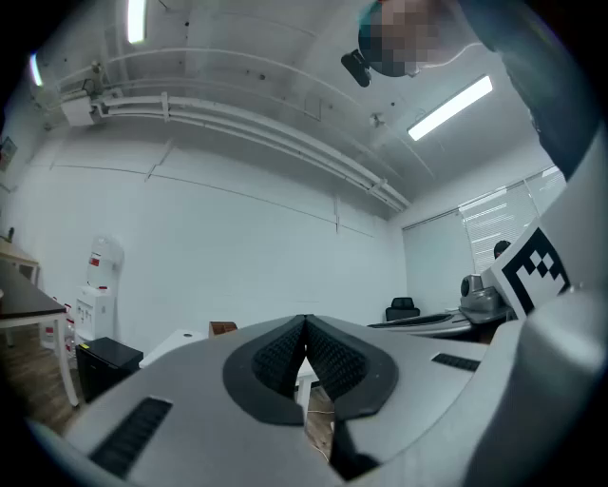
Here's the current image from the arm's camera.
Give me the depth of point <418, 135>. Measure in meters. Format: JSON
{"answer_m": 1.160}

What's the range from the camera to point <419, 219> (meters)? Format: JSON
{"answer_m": 2.094}

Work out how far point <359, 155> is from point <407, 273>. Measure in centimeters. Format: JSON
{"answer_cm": 228.9}

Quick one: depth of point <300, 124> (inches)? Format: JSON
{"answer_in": 73.5}

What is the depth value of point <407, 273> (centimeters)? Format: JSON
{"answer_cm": 213.5}

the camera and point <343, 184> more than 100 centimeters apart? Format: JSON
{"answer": true}

